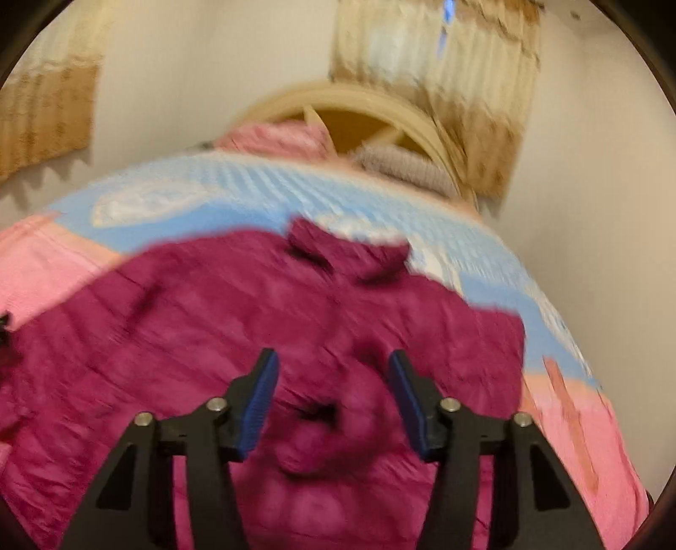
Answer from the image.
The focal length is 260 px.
> farther from camera: point x=384, y=99 or point x=143, y=351?
point x=384, y=99
> How far apart are point x=375, y=482 and point x=143, y=351 in real space, point to point? In inches, please. Just the number.
8.7
> Need the farther of point x=375, y=482 and point x=252, y=382 from the camera.
point x=375, y=482
> Depth-wise, point x=339, y=504 or point x=154, y=276: which comes first?
point x=339, y=504
> How far is point x=448, y=314 from me, looking through this camera? In inches, please. Just the number.
12.6
> distance from point x=252, y=382 to point x=384, y=99? In inches, please. Just the number.
71.8
> Tell me how far it is between point x=448, y=314 and point x=339, y=504. In inches, please. Just the number.
10.5
